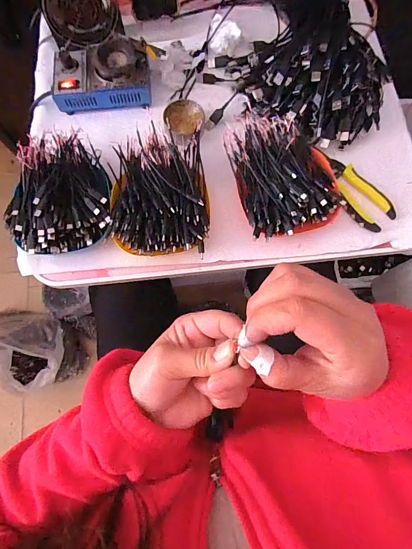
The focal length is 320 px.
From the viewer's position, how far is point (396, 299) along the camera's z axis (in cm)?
59.6

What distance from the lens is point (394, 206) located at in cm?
47.0

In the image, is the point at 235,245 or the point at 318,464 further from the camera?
the point at 235,245

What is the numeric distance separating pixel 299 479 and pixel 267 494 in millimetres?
29

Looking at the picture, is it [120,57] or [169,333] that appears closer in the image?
[169,333]

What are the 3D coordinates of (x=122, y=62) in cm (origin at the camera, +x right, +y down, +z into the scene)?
(-12.9, -32.6, 49.4)

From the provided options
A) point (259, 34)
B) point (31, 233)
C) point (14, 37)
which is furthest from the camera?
point (14, 37)

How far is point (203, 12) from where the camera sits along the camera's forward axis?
58.5 centimetres

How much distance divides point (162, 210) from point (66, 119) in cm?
27.2

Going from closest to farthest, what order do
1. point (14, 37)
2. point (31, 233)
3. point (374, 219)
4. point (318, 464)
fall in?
point (318, 464) → point (31, 233) → point (374, 219) → point (14, 37)

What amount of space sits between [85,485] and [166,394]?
3.99 inches

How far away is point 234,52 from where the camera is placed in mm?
548

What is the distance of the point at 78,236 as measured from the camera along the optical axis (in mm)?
431

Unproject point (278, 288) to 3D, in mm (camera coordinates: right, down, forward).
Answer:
(44, 9, 193)

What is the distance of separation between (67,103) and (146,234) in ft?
0.911

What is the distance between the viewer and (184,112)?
504 mm

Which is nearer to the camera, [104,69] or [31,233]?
[31,233]

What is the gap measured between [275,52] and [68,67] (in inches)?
12.67

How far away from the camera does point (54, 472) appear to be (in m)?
0.257

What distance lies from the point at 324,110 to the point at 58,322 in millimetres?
775

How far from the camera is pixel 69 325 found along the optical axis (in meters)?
0.869

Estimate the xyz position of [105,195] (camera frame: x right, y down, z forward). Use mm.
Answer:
(-140, -110, 446)

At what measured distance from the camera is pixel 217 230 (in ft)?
1.580
